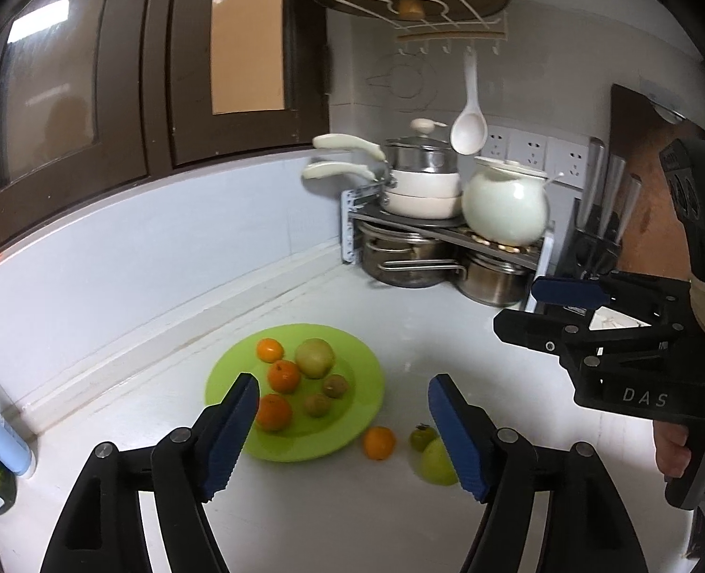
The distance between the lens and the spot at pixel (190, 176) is 0.357 metres.
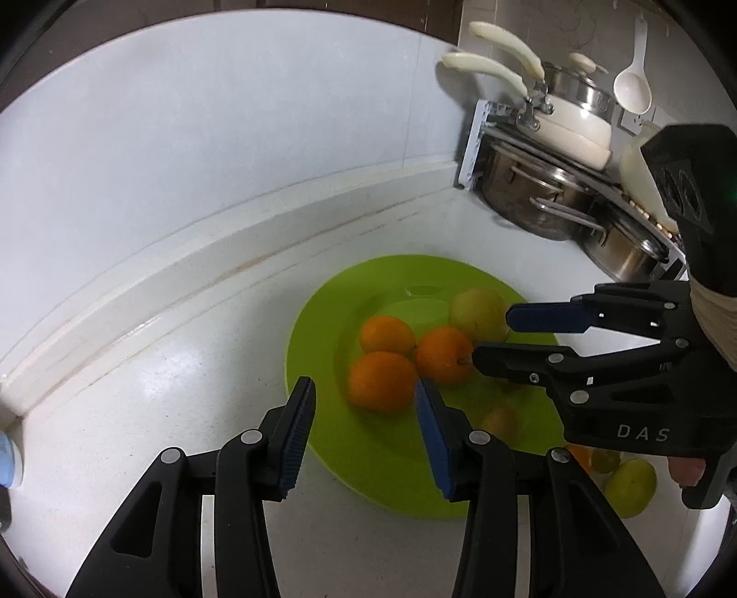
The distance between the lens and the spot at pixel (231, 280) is 0.253 metres.
